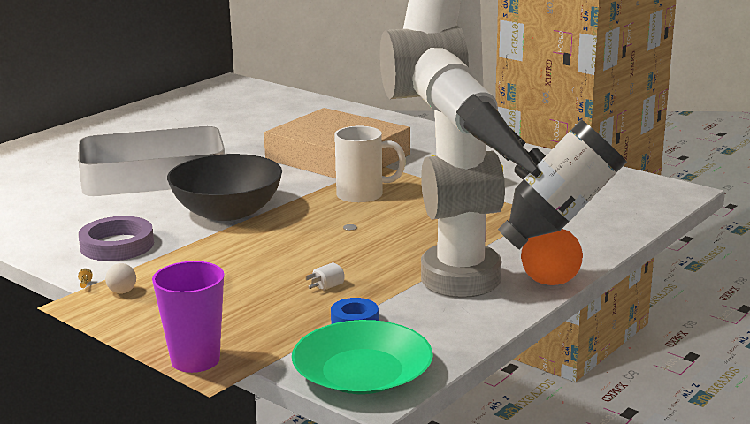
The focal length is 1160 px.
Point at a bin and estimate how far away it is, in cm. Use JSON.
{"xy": [141, 149], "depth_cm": 197.4}
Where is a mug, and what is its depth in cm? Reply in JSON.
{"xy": [363, 163], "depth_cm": 177.5}
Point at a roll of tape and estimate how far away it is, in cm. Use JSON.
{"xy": [354, 310], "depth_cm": 145.3}
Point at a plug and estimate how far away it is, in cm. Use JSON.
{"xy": [326, 276], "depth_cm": 151.1}
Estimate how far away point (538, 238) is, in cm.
150.2
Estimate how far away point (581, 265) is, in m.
1.581
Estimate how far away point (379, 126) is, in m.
1.975
